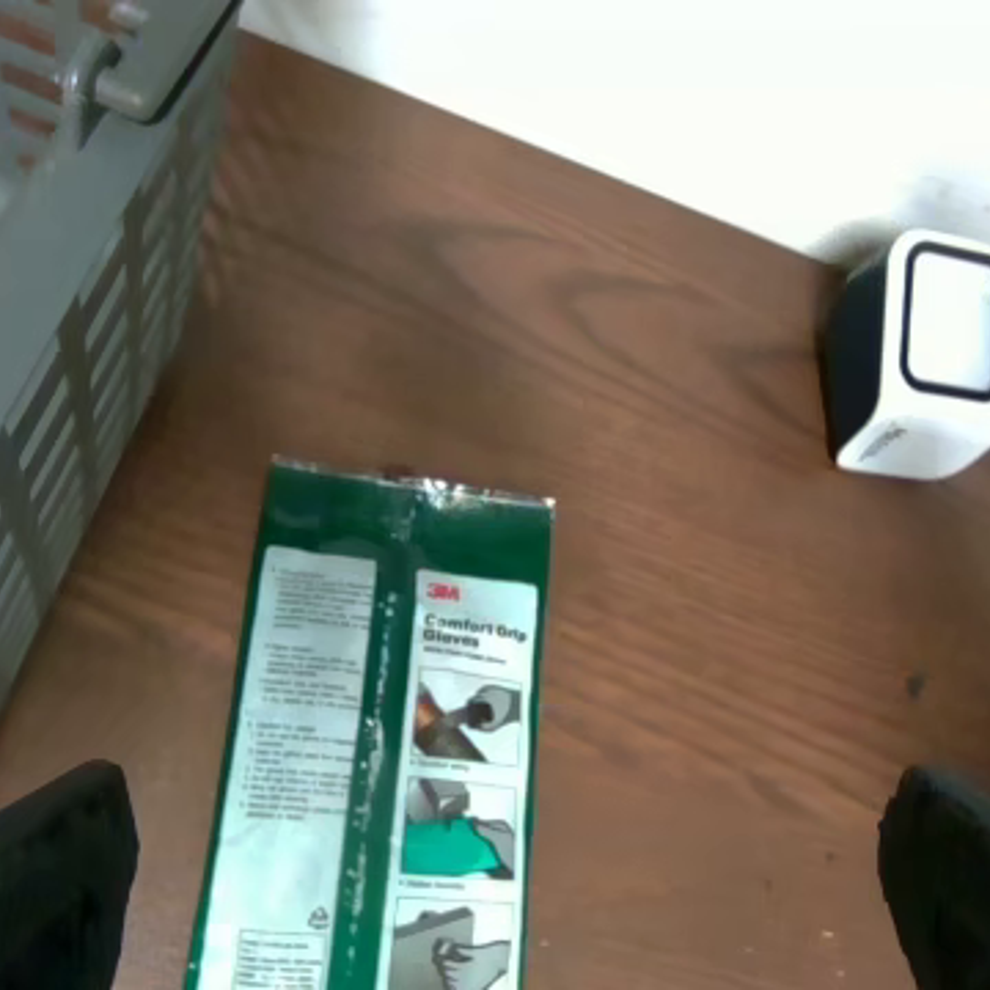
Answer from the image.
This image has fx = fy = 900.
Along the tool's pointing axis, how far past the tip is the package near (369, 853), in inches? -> Estimated 8.1 inches.
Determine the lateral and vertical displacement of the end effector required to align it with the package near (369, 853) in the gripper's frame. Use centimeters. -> It's 5.7 centimeters left and 23.4 centimeters down.
